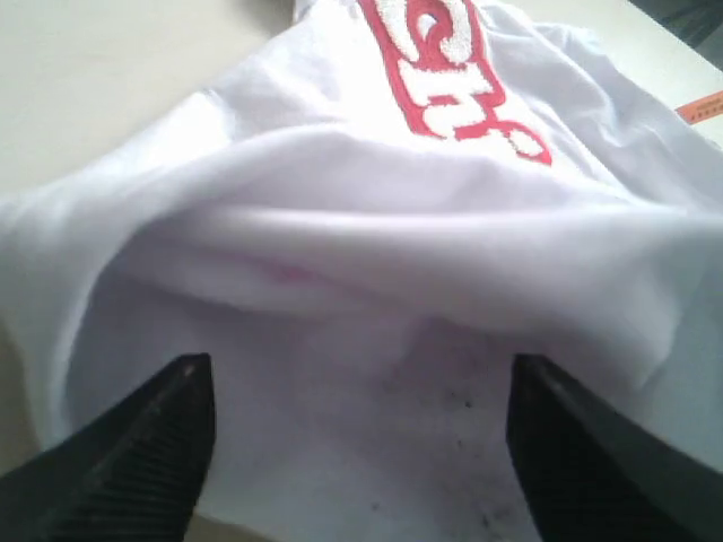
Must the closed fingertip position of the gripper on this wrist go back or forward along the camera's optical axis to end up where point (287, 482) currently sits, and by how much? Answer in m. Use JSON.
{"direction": "forward", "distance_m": 0.051}

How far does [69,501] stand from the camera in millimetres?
66

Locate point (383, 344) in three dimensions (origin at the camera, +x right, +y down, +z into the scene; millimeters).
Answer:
(9, 36, 203)

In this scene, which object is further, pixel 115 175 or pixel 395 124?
pixel 395 124

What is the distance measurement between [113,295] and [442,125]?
175mm

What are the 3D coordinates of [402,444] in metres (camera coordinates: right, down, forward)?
(0.015, 0.068, 0.191)

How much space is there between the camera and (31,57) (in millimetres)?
215

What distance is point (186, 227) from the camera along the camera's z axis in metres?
0.187

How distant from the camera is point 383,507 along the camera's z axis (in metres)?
0.177

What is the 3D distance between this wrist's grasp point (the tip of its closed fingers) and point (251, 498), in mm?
68

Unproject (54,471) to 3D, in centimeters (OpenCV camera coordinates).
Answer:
(-4.0, 3.0, 7.4)

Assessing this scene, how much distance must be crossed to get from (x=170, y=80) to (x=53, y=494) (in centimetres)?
19.9

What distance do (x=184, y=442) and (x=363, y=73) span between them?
0.695ft

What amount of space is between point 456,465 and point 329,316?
0.067 meters

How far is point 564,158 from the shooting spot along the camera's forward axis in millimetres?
307

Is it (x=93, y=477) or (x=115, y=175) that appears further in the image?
(x=115, y=175)

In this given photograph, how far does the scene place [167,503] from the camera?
9.5cm

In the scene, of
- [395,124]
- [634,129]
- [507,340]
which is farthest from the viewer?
[634,129]

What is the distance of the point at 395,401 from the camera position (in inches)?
7.77

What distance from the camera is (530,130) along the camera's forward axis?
31.0cm

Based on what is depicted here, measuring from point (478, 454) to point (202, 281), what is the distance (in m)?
0.112

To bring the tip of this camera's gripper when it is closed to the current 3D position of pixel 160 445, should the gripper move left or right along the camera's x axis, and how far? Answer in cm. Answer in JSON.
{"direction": "left", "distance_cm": 3.4}

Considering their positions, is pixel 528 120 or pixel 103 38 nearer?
pixel 103 38

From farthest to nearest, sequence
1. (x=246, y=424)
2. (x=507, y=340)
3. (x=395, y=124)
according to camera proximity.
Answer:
(x=395, y=124), (x=507, y=340), (x=246, y=424)

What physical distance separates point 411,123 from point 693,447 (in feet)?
0.596

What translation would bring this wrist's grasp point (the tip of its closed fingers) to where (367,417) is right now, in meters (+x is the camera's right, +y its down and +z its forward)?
(0.001, 0.027, 0.072)

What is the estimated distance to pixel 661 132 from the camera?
323 millimetres
